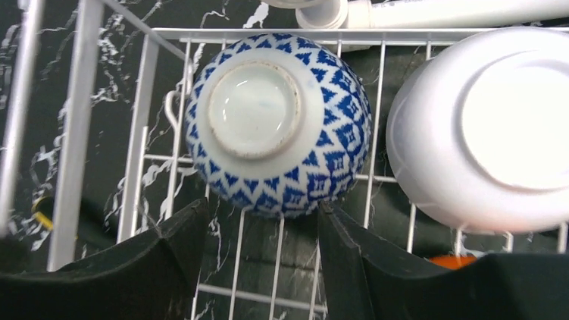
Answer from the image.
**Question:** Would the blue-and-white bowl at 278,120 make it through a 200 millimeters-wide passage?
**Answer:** Yep.

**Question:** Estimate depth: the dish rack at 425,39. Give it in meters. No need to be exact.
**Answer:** 0.21 meters.

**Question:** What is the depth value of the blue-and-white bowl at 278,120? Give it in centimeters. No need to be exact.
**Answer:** 16 centimeters.

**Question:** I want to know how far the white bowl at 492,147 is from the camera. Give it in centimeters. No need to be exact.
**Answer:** 14 centimeters.

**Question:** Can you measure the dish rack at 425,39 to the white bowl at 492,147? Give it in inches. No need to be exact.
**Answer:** 4 inches.

